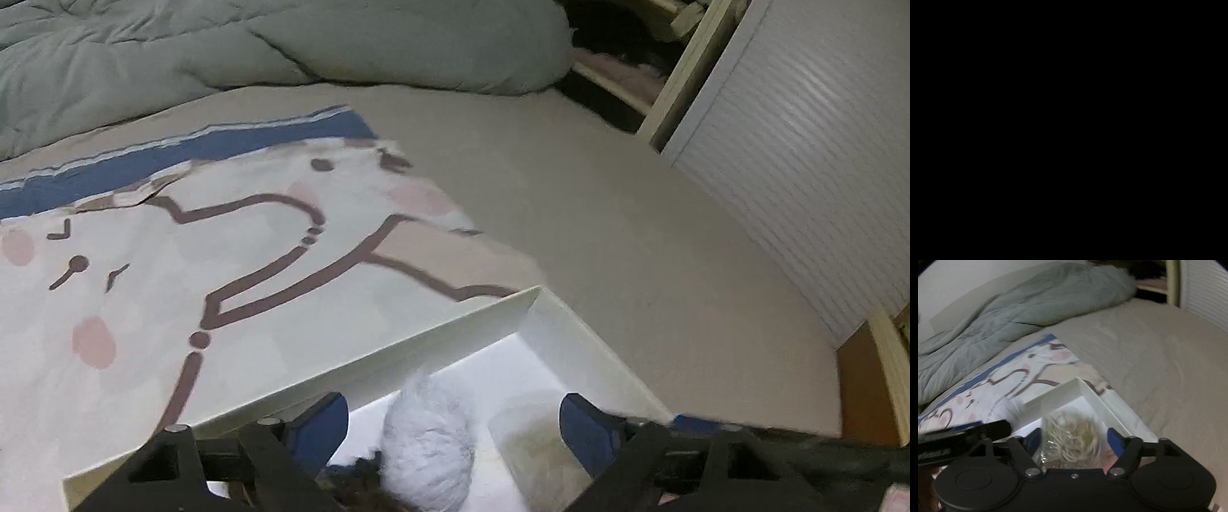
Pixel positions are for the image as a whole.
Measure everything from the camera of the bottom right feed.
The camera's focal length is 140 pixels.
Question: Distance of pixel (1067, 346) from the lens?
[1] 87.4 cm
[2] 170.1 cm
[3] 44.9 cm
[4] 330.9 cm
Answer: 3

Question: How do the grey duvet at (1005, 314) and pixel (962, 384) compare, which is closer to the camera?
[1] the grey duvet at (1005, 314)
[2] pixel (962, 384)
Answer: 2

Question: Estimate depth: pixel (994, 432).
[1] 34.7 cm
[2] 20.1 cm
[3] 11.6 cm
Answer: 3

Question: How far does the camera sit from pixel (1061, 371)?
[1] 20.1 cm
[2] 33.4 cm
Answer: 2

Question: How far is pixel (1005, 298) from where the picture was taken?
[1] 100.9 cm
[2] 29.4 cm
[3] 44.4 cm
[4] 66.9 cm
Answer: 4

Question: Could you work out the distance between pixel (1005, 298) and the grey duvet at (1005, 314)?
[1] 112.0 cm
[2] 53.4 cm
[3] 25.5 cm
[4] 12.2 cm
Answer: 3

